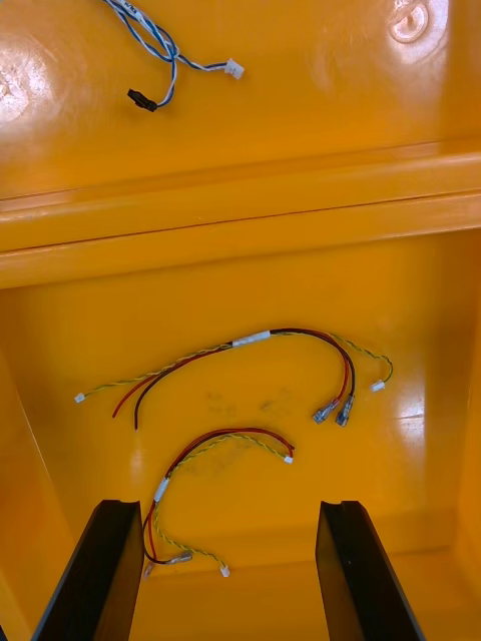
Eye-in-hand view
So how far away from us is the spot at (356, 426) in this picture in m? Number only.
0.27
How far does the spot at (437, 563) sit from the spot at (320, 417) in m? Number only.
0.17
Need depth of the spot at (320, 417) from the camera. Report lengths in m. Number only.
0.26
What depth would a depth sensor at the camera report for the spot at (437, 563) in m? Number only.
0.31
